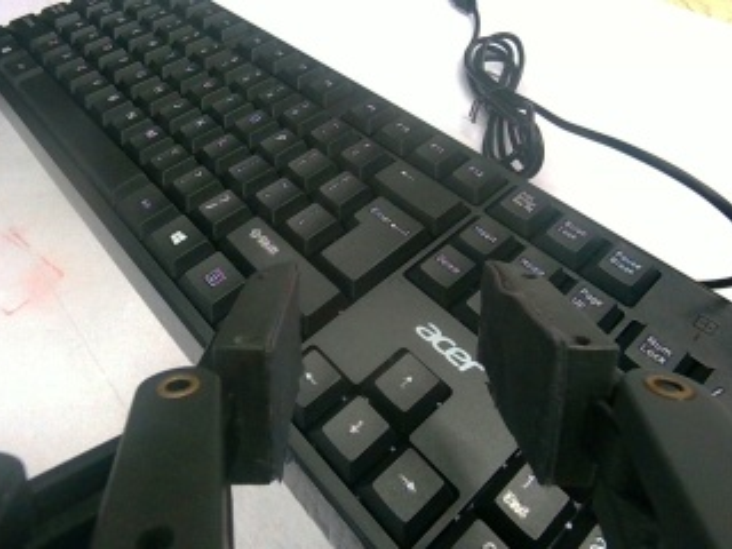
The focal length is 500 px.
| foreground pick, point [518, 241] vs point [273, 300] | point [273, 300] |
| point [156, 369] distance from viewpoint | 16 cm |
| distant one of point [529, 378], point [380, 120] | point [380, 120] |
